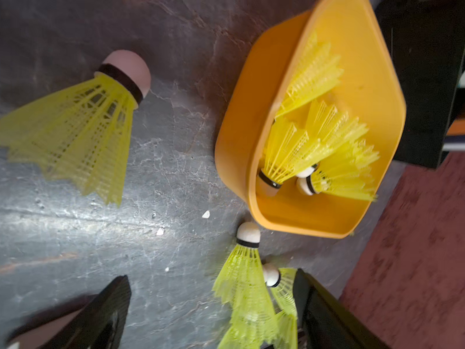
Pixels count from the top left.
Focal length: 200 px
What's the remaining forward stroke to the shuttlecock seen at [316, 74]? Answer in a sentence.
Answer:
Projected onto the approach axis, the distance from the fingertips to the shuttlecock seen at [316, 74] comes to 10.0 cm.
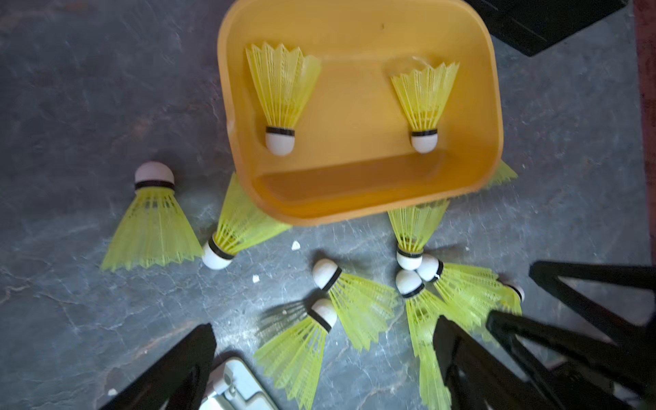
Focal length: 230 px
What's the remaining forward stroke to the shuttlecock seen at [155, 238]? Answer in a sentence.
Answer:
Projected onto the approach axis, the distance from the fingertips to the shuttlecock seen at [155, 238] comes to 7.7 cm.
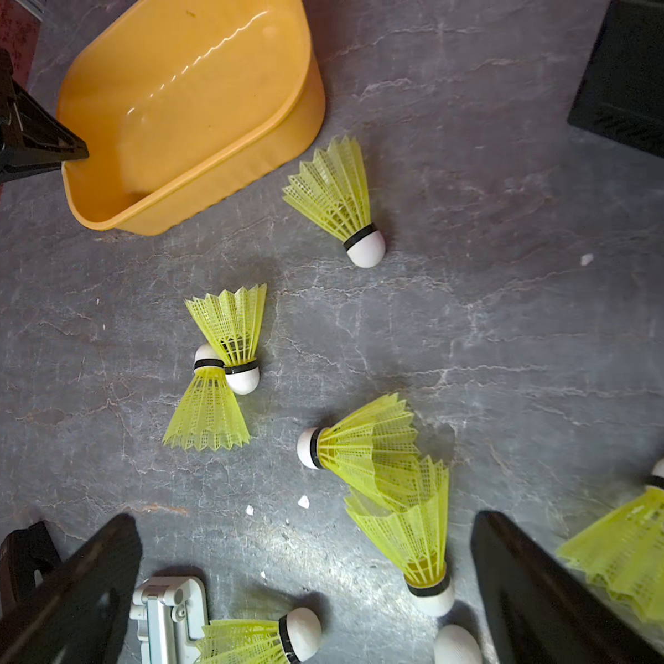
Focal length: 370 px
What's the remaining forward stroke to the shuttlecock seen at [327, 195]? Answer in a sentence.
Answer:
Projected onto the approach axis, the distance from the fingertips to the shuttlecock seen at [327, 195] comes to 21.4 cm.
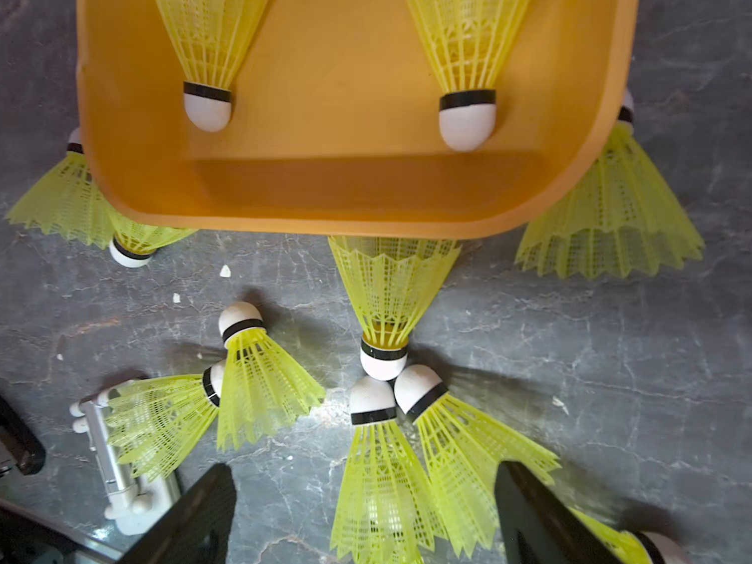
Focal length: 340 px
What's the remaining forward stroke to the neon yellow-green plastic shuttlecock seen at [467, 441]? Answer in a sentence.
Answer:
Projected onto the approach axis, the distance from the fingertips to the neon yellow-green plastic shuttlecock seen at [467, 441] comes to 5.1 cm.
